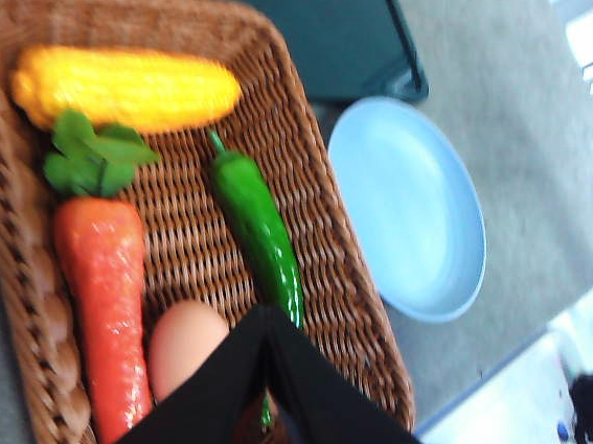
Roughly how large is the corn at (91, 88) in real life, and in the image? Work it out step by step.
Real size ≈ 13.3 cm
Opposite edges: (11, 86), (239, 93)
Size in the image = √((239 - 11)² + (93 - 86)²) = 228 px
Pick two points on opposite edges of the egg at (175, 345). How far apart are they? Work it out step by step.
Real size ≈ 4.4 cm
Opposite edges: (149, 372), (213, 308)
Size in the image = √((213 - 149)² + (372 - 308)²) = 91 px
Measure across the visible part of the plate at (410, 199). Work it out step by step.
Real size ≈ 20.6 cm
Opposite edges: (372, 98), (455, 318)
Size in the image = √((455 - 372)² + (318 - 98)²) = 235 px
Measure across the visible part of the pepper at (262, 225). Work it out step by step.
Real size ≈ 3.1 cm
Opposite edges: (236, 237), (280, 218)
Size in the image = √((280 - 236)² + (237 - 218)²) = 48 px
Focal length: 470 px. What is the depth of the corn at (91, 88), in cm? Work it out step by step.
Depth = focal length × real size / size in the image = 470 × 13.3 / 228 = 27.4 cm
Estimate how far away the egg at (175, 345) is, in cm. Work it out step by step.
Depth = focal length × real size / size in the image = 470 × 4.4 / 91 = 22.7 cm
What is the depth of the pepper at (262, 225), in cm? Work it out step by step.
Depth = focal length × real size / size in the image = 470 × 3.1 / 48 = 30.4 cm
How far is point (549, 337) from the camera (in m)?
0.542
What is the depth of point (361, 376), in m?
0.301
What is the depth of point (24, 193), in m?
0.204
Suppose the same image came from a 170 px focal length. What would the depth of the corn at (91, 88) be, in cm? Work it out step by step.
Depth = focal length × real size / size in the image = 170 × 13.3 / 228 = 9.9 cm
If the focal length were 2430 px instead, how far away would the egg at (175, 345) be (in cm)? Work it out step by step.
Depth = focal length × real size / size in the image = 2430 × 4.4 / 91 = 117.5 cm
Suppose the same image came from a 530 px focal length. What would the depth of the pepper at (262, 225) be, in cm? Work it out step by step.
Depth = focal length × real size / size in the image = 530 × 3.1 / 48 = 34.2 cm
